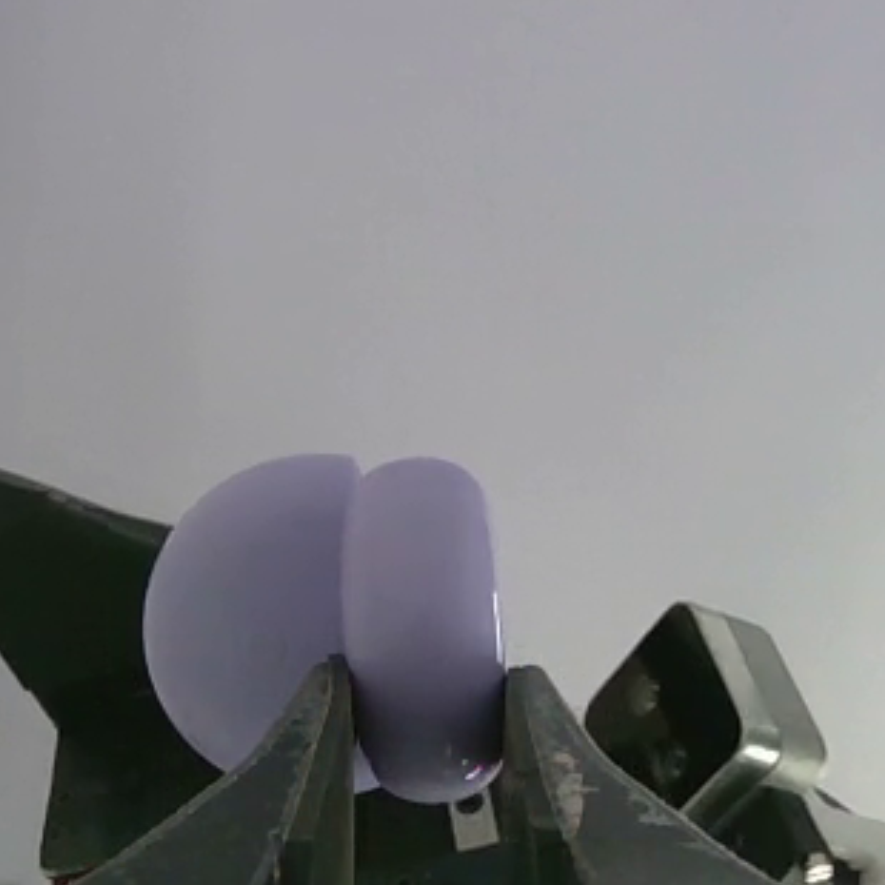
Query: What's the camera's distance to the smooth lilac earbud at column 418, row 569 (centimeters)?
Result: Close to 13.6 cm.
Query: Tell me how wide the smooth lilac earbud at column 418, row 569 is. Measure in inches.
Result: My estimate is 0.7 in.
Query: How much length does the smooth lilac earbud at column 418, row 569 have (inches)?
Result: Estimated 1.7 in.
